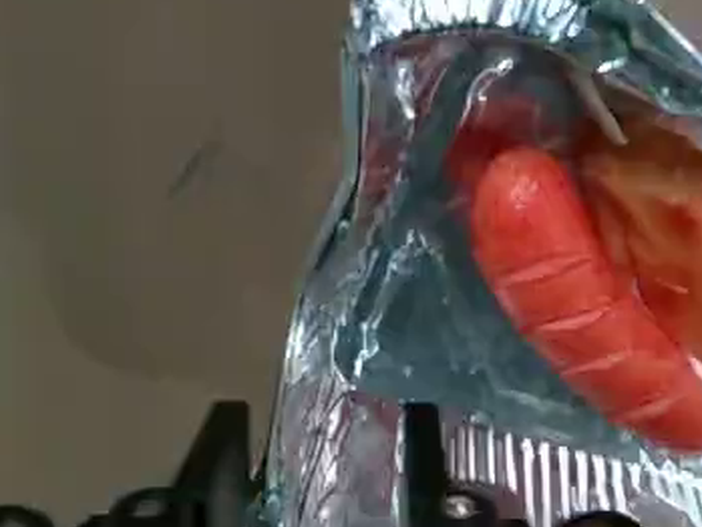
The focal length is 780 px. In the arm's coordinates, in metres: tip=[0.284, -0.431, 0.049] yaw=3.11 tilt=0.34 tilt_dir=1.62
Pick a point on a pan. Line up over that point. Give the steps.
Pan: pixel (417, 282)
Going straight down, the gripper lands at: (330, 382)
Gap right in the picture ≈ 0.020 m
Gap up in the picture ≈ 0.015 m
Picture right, in the arm's axes = (cos(yaw), sin(yaw)) = (cos(3.11), sin(3.11)) = (-1.000, 0.032)
Picture up, in the arm's axes = (-sin(yaw), cos(yaw)) = (-0.032, -1.000)
Move = gap right × picture right + gap up × picture up = 0.020 × (-1.000, 0.032) + 0.015 × (-0.032, -1.000) = (-0.020, -0.014) m
Target = tip + move = (0.284, -0.431) + (-0.020, -0.014) = (0.264, -0.445) m
Length of the move = √((-0.020)² + (-0.014)²) = 0.024 m
Lined up before the move (within 0.02 m)? 0.024 ≥ 0.02, so no
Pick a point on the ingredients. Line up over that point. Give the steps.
Ingredients: pixel (628, 300)
Going straight down, the gripper lands at: (330, 382)
Gap right in the picture ≈ 0.069 m
Gap up in the picture ≈ 0.011 m
Picture right, in the arm's axes = (cos(yaw), sin(yaw)) = (cos(3.11), sin(3.11)) = (-1.000, 0.032)
Picture up, in the arm's axes = (-sin(yaw), cos(yaw)) = (-0.032, -1.000)
Move = gap right × picture right + gap up × picture up = 0.069 × (-1.000, 0.032) + 0.011 × (-0.032, -1.000) = (-0.069, -0.009) m
Target = tip + move = (0.284, -0.431) + (-0.069, -0.009) = (0.215, -0.440) m
Length of the move = √((-0.069)² + (-0.009)²) = 0.070 m
Lined up before the move (within 0.02 m)? 0.070 ≥ 0.02, so no
